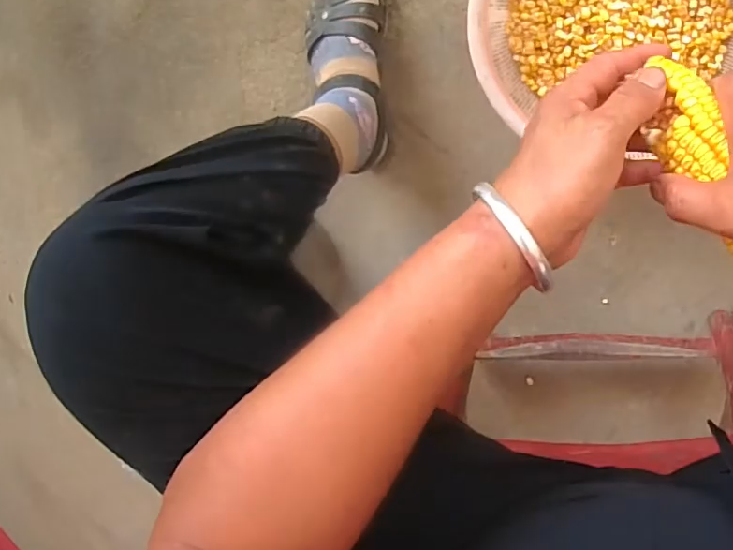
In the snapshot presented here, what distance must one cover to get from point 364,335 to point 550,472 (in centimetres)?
17.2

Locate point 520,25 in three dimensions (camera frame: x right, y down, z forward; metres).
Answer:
(0.142, -0.253, 0.530)

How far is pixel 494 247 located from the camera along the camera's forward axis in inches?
9.76

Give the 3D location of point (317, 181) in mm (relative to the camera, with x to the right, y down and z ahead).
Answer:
(-41, -73, 461)

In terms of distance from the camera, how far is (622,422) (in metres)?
0.76

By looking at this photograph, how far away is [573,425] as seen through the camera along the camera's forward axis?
77.9 centimetres

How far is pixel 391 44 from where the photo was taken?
24.44 inches

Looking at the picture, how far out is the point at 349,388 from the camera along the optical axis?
9.57 inches

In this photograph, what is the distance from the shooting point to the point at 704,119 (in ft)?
0.81

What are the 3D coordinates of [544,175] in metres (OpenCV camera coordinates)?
(0.077, -0.044, 0.243)

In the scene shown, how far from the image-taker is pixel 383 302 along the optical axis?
25.6 centimetres

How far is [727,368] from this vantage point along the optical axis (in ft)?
1.75

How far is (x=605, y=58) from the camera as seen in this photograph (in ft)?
0.92
